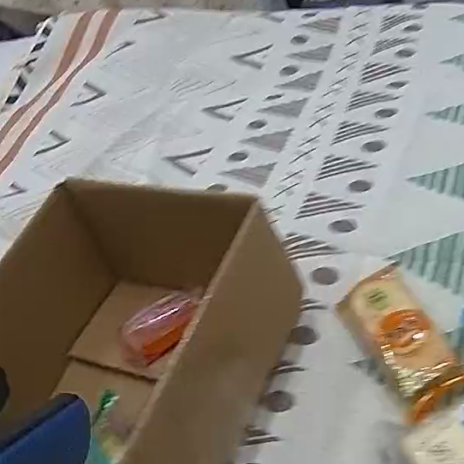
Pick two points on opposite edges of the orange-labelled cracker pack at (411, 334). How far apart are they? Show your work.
Physical span ≈ 4.0 cm
Edge pixels: (373, 360), (433, 321)
Apparent span = √((433 − 373)² + (360 − 321)²) = 72 px
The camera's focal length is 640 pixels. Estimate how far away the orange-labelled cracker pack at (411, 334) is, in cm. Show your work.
Distance = focal length × physical span ÷ apparent span = 640 × 4.0 ÷ 72 = 35.6 cm
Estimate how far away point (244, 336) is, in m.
0.319
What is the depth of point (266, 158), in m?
0.539
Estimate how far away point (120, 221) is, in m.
0.399
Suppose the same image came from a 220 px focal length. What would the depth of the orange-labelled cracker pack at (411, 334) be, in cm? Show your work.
Distance = focal length × physical span ÷ apparent span = 220 × 4.0 ÷ 72 = 12.2 cm
